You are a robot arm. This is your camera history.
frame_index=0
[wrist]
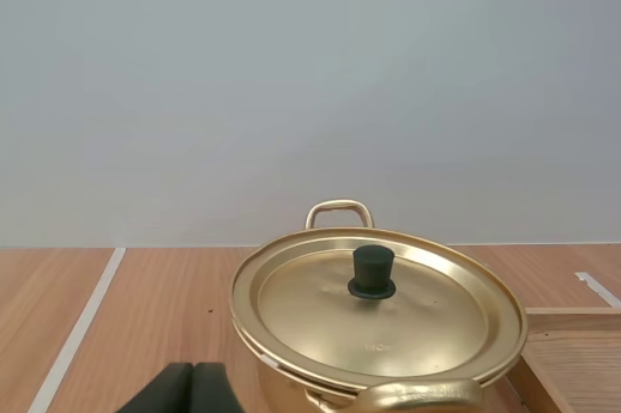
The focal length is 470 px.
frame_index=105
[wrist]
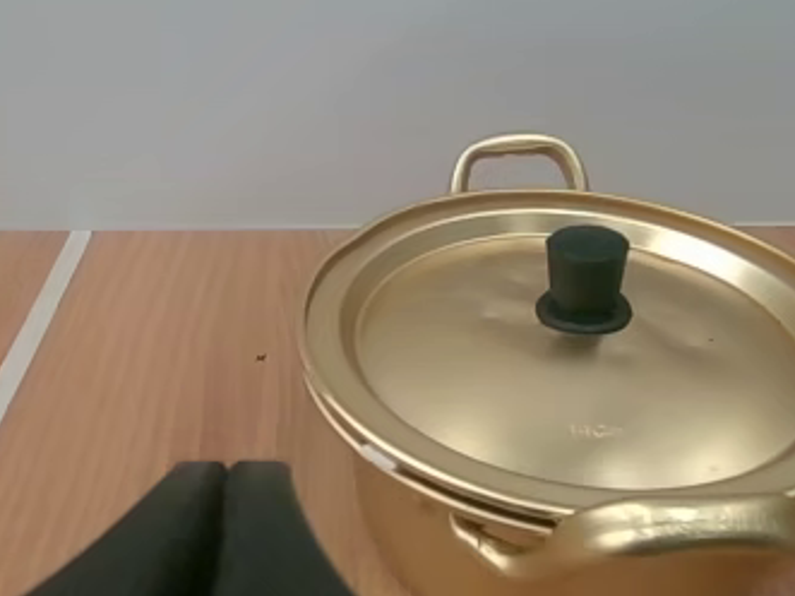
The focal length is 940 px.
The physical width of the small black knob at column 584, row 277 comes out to 21 millimetres.
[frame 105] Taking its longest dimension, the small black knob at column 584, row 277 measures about 33 millimetres.
